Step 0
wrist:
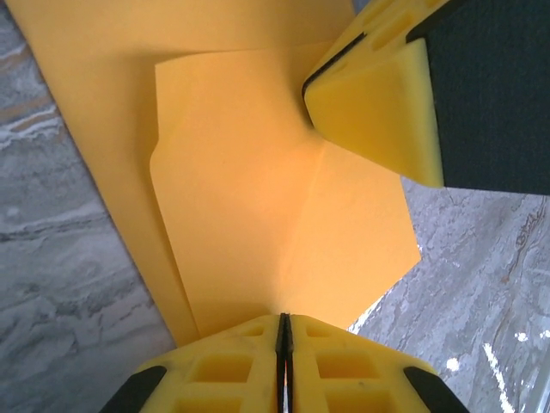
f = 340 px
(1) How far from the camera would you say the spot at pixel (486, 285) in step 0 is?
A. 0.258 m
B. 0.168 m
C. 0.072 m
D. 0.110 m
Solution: B.
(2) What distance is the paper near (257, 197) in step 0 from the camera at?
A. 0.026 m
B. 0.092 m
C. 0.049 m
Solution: B.
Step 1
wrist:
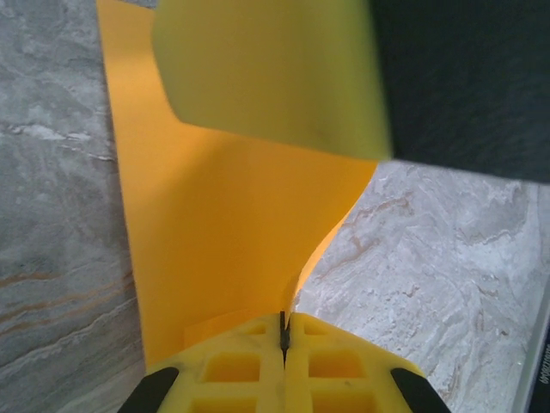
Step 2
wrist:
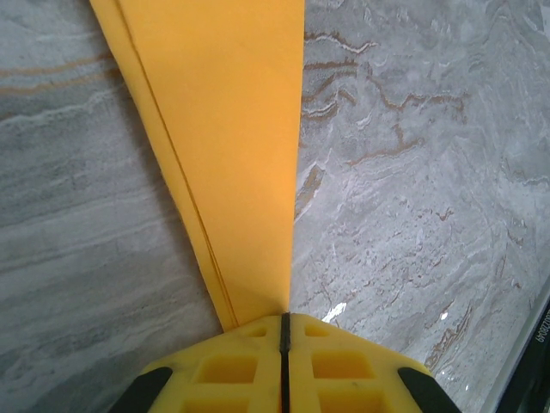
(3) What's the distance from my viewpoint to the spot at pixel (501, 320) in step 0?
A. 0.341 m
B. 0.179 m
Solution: B.
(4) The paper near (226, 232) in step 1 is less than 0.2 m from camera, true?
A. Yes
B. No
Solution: A.
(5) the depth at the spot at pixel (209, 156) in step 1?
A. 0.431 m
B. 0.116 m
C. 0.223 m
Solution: B.
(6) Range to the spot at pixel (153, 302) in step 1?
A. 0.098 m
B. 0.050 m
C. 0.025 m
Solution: A.
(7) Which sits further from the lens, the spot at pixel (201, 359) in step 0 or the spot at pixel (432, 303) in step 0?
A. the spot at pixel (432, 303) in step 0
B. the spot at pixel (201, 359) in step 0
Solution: A.
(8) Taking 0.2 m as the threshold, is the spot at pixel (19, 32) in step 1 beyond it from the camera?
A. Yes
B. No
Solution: B.
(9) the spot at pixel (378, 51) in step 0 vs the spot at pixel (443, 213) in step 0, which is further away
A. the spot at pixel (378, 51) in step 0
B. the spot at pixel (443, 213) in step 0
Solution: B.
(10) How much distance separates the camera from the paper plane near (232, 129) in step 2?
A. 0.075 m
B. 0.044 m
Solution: A.
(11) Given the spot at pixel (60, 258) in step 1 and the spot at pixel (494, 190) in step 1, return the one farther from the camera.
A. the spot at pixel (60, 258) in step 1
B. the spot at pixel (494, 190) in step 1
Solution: B.
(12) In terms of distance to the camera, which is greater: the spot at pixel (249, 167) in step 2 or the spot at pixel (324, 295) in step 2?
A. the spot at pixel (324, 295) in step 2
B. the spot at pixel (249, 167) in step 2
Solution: A.
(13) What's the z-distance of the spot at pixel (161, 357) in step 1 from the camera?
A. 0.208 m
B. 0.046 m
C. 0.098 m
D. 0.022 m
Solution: C.
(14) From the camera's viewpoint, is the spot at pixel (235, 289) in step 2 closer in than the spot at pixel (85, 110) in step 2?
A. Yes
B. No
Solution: B.
